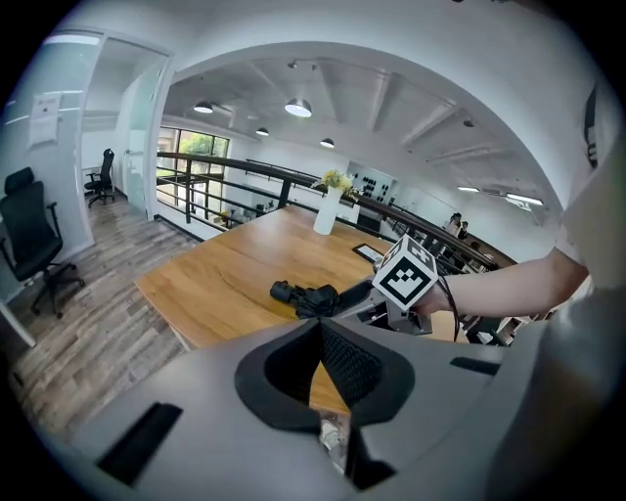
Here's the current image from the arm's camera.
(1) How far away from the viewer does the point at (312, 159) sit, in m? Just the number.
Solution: 5.6
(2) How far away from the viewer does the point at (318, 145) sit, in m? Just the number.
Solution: 5.2
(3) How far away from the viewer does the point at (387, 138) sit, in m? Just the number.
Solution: 4.5
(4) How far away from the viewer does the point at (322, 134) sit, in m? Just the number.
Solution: 4.9
